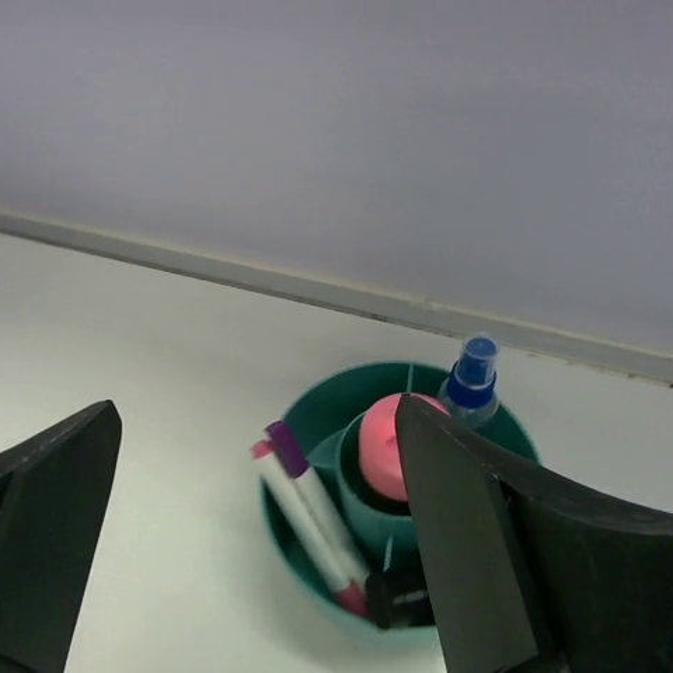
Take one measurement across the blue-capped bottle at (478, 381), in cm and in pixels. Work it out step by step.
Actual size ~ 2.3 cm
Endpoints: (452, 368), (494, 390)
Apparent size = sqrt((494 - 452)**2 + (390 - 368)**2) = 47 px
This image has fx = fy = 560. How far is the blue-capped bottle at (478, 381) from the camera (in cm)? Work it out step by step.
Distance from the camera = focal length * actual size / apparent size = 560 * 2.3 / 47 = 27.4 cm
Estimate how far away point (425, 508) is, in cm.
12.3
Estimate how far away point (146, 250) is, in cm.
58.6
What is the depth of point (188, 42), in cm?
37.1
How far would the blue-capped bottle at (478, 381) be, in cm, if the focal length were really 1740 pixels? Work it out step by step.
Distance from the camera = focal length * actual size / apparent size = 1740 * 2.3 / 47 = 85.1 cm
